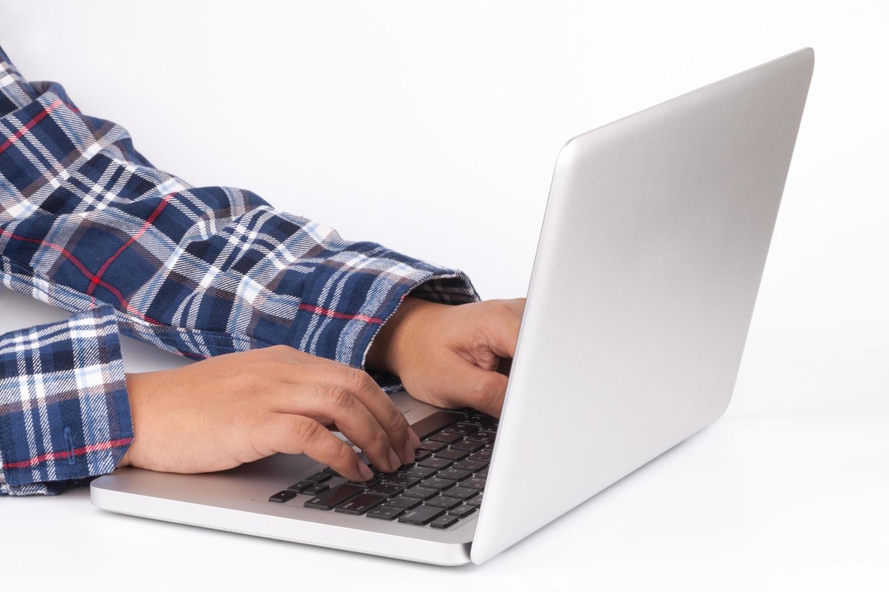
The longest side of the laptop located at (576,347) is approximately thirty-eight centimetres.
